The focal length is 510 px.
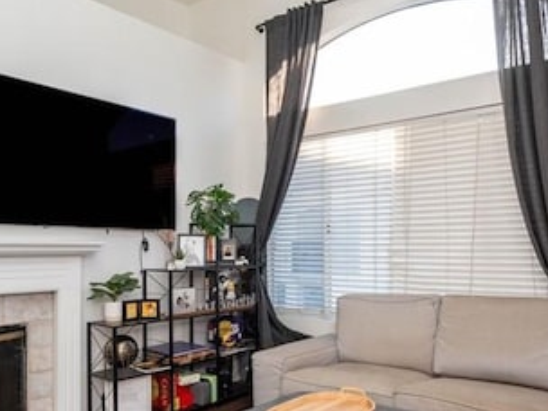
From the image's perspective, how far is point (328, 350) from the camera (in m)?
3.00

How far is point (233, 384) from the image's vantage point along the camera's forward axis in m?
3.66

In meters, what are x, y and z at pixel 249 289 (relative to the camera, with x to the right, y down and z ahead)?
(-0.19, 0.68, 3.94)

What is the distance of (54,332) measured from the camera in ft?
9.63

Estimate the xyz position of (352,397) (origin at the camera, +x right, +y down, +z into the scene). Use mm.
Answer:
(326, 799, 2014)

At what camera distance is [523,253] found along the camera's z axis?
9.41ft

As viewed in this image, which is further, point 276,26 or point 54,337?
point 276,26

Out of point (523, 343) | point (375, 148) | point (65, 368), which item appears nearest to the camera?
point (523, 343)

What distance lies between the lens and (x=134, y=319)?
9.91ft

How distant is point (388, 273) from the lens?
3400mm

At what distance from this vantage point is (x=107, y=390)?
3.04 meters

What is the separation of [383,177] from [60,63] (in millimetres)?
2164

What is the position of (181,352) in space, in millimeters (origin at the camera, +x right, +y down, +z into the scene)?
(-597, 962, 3214)

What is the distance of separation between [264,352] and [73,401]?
3.87 feet

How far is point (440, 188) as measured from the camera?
10.5 feet

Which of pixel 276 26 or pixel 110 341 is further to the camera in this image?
pixel 276 26

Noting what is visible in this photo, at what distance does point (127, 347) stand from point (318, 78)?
2412 mm

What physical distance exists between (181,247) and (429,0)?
7.68ft

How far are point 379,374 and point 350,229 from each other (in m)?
1.24

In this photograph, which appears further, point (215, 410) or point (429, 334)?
point (215, 410)

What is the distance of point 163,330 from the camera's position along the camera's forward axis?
141 inches

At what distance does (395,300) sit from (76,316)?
6.29ft

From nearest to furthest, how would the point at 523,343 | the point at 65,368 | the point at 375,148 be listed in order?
the point at 523,343 → the point at 65,368 → the point at 375,148
